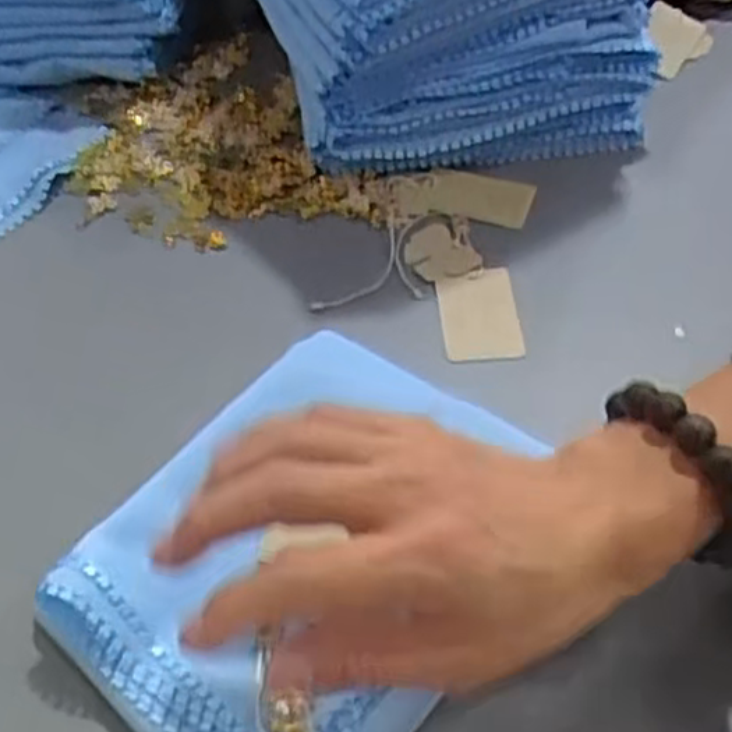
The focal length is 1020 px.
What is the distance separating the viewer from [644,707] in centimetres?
40.0

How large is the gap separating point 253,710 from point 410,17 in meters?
0.344

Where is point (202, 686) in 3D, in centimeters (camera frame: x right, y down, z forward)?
(-6.0, 11.7, 38.0)

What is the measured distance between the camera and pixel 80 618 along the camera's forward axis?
0.389 meters

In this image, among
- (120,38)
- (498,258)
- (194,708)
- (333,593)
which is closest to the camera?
(333,593)

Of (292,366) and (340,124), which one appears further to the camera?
(340,124)

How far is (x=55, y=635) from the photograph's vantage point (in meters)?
0.405

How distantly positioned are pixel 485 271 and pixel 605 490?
21.2cm

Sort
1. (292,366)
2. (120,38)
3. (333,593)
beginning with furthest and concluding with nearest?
(120,38)
(292,366)
(333,593)

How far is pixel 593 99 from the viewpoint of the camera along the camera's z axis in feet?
2.001

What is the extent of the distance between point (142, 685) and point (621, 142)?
1.424 feet

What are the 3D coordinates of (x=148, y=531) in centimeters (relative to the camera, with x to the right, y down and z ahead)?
(-8.8, 6.7, 41.4)

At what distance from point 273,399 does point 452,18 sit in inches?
9.00

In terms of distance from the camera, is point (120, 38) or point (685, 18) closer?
point (120, 38)

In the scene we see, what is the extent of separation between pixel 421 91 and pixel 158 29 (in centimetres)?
20.7

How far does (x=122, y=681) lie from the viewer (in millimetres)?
389

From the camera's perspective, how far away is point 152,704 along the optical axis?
38.4 cm

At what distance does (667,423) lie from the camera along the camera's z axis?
0.378 meters

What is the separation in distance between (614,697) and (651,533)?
0.266 ft

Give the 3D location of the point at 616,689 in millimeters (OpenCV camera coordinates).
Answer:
(95, 123, 405)

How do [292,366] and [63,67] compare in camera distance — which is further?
[63,67]

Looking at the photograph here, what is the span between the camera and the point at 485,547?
0.332m

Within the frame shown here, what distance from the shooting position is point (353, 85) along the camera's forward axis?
0.551 metres
